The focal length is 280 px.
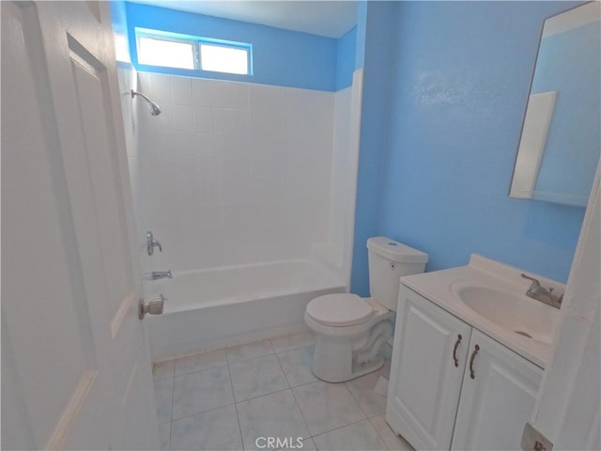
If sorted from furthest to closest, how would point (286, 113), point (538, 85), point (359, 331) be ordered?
point (286, 113) > point (359, 331) > point (538, 85)

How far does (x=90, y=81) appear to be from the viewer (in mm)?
568

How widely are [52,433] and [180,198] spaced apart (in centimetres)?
222

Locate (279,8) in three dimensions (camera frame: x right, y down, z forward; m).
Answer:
(-0.16, -1.61, 2.09)

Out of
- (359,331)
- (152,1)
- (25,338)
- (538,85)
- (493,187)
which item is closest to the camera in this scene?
(25,338)

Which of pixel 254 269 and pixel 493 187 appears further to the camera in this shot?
pixel 254 269

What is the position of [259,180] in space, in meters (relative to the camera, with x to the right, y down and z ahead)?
(-0.38, -0.42, 2.64)

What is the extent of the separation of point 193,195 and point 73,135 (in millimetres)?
2079

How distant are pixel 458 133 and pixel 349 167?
0.78 m

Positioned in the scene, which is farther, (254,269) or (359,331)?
(254,269)

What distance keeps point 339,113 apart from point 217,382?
241cm

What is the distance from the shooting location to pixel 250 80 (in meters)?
2.44

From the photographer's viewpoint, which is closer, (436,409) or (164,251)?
(436,409)

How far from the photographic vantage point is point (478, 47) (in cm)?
138

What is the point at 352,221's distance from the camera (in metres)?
2.14

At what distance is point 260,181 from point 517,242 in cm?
199

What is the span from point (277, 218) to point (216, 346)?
1.26 metres

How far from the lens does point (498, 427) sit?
37.0 inches

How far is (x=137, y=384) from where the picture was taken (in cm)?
79

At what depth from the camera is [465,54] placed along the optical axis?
4.75 feet

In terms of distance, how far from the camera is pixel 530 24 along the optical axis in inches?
46.3

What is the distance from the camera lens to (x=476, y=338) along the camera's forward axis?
0.99 metres

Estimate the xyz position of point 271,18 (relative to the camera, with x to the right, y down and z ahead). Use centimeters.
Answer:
(-23, -165, 225)
